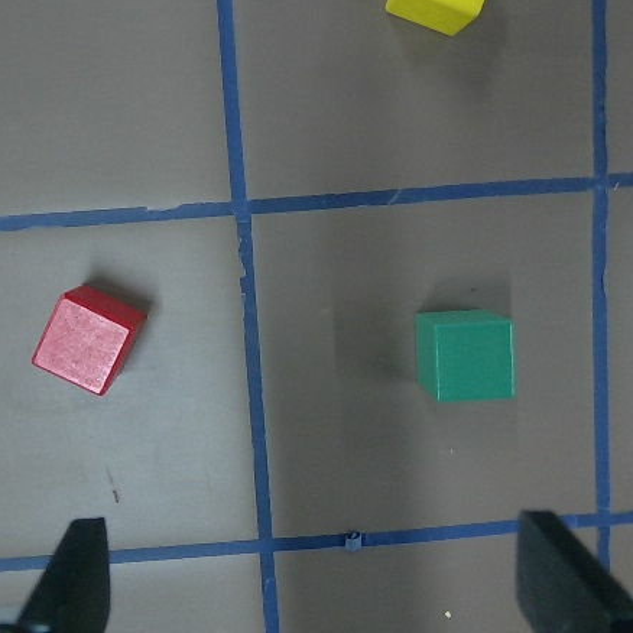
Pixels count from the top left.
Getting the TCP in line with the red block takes 0.112 m to the left and 0.005 m up.
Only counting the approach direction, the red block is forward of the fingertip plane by 0.247 m.
